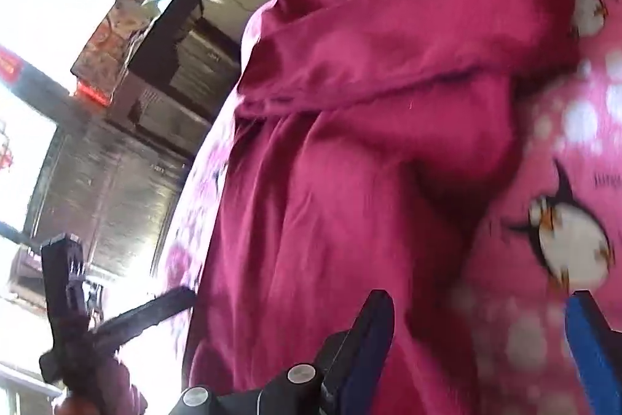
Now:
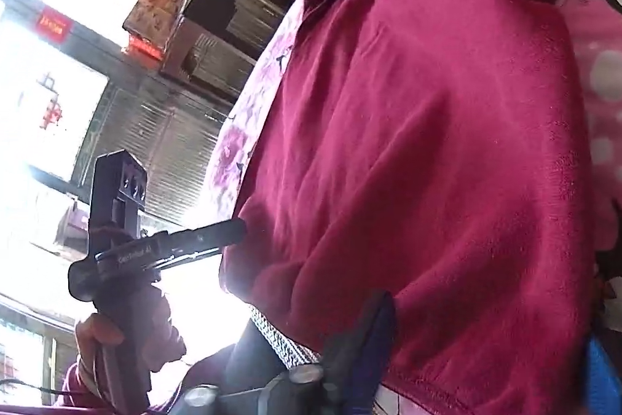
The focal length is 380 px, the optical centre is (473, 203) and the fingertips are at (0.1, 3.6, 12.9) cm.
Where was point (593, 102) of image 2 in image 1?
[506, 376]
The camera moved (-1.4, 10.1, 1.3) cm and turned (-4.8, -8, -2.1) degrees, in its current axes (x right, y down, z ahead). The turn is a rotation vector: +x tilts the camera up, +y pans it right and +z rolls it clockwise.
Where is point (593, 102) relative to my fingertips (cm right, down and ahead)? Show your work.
Match in image 1: (506, 376)
Lens distortion: too large to triangulate
Estimated depth ≈ 14.2 cm
Right of the camera ≈ 4.8 cm
Down from the camera ≈ -4.0 cm
Offset = (right, down, depth) - fingertips = (4.8, -4.0, 14.2) - (0.1, 3.6, 12.9) = (4.7, -7.6, 1.3) cm
Between the fingers? no
